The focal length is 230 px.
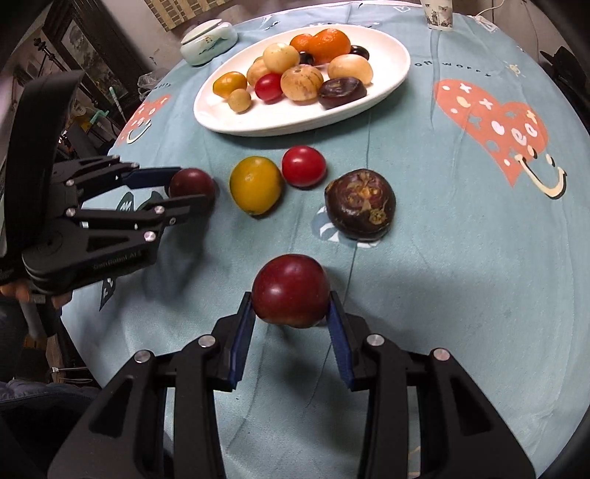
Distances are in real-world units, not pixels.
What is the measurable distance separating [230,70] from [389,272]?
1.077 feet

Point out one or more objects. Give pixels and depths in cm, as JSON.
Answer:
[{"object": "red plum", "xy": [291, 297], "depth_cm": 9.8}, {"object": "yellow fruit", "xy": [256, 184], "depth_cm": 14.3}, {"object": "red tomato", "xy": [304, 165], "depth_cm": 14.8}, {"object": "dark brown knobbly fruit", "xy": [361, 202], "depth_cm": 12.4}]

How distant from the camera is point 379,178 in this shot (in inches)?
5.11

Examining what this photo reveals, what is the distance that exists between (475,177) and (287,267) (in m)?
0.16

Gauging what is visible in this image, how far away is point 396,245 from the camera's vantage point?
0.432 feet

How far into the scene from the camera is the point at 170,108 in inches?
11.93

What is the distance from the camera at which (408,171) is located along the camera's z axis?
14.4 cm

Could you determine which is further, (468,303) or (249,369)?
(249,369)

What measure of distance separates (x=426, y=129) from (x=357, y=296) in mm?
149

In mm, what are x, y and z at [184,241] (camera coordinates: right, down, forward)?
(-94, 0, 183)

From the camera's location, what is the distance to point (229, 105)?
20.9 cm

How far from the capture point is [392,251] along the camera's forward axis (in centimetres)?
13.1

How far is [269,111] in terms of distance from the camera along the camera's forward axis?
20.6 cm

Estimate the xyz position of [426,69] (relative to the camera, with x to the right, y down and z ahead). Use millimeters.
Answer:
(160, -204, 174)

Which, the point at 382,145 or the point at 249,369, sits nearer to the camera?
the point at 249,369

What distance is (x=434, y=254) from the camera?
122mm

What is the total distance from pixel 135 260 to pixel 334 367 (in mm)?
127
